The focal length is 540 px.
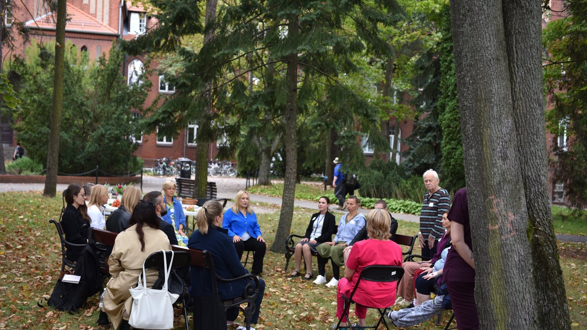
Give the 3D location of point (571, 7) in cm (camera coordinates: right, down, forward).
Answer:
(555, -314, 1089)

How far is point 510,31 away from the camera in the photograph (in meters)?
4.16

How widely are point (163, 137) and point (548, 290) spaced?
8.58m

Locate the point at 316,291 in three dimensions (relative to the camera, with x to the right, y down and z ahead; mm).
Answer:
(344, 1899, 8170)

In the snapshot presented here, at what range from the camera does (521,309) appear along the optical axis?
3929mm

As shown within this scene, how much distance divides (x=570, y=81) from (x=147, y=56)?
1802 centimetres

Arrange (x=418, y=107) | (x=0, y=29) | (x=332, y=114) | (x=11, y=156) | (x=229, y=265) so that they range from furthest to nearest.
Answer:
(x=11, y=156) > (x=418, y=107) > (x=0, y=29) > (x=332, y=114) > (x=229, y=265)

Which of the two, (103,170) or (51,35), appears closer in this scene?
(103,170)

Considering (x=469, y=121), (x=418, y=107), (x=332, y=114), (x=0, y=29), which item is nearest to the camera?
(x=469, y=121)

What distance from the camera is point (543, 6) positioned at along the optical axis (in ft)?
32.4

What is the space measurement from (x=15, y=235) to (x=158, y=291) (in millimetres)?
7303

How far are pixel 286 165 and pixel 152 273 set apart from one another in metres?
5.39

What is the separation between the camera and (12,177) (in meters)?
21.8

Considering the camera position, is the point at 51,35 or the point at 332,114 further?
the point at 51,35

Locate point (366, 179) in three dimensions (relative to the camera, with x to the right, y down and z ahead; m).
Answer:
(2.91, 0.56, 21.89)

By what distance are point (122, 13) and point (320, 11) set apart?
41.4 m

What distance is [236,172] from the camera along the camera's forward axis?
38.4 meters

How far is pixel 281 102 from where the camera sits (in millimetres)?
9926

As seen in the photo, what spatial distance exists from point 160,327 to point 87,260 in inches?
76.0

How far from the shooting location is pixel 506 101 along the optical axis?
3.98 metres

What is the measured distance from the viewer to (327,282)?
8.78 metres

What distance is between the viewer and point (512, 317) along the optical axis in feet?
12.9
